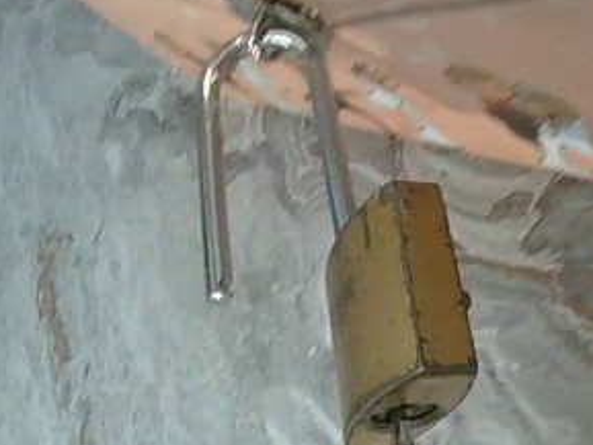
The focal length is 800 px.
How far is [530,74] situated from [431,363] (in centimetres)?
5.6

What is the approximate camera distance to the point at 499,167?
17.1 cm

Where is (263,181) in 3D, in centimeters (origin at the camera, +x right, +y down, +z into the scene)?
(-0.8, -1.1, 22.7)

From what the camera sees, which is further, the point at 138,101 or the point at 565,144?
the point at 138,101

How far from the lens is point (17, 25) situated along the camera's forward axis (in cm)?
43.3

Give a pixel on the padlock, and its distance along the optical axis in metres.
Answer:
[399, 308], 0.089 metres

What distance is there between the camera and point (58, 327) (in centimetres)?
26.7

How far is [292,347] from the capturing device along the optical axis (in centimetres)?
19.0

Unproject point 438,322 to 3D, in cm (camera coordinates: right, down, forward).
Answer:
(1.5, 1.1, 8.6)

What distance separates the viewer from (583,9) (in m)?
0.092

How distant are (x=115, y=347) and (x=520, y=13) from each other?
0.171m

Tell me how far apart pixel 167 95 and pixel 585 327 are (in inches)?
7.42

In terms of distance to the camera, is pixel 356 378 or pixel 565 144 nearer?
pixel 356 378

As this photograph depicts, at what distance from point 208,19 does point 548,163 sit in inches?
3.11

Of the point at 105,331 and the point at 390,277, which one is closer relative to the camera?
the point at 390,277

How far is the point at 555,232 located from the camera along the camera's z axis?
153 millimetres

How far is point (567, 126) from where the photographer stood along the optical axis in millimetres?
131

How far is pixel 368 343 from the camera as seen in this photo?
0.091 meters
